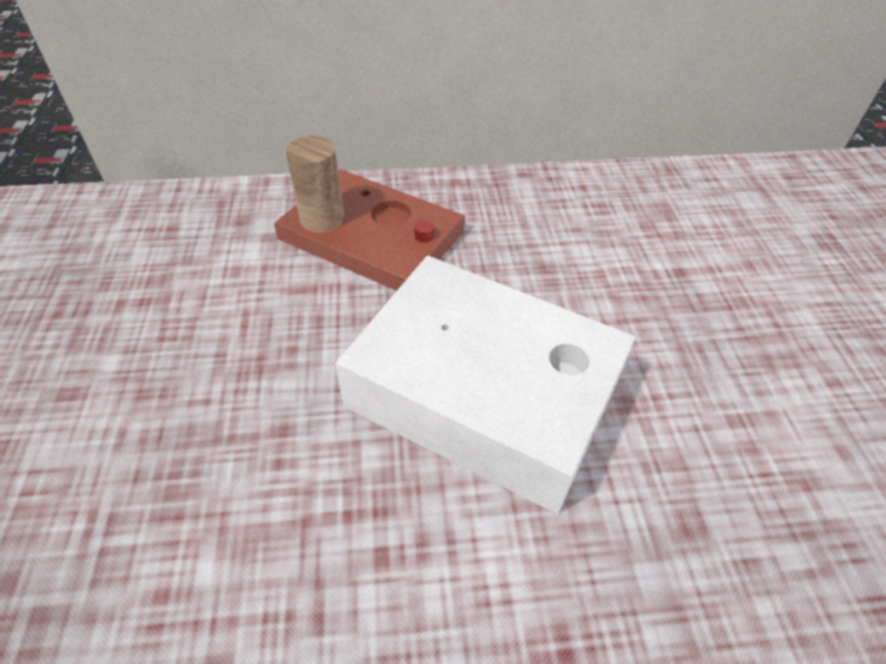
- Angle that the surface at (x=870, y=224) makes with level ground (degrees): 0°
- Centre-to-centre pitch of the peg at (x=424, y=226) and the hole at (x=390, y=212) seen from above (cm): 3 centimetres
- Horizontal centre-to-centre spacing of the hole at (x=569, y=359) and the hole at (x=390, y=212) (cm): 17 centimetres
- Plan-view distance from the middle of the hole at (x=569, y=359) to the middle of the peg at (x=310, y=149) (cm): 19 centimetres
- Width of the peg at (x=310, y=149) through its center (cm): 3 centimetres
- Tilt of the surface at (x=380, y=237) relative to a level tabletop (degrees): 0°
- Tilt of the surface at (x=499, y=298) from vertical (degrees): 90°
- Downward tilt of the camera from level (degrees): 49°
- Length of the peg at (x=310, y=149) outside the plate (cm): 5 centimetres
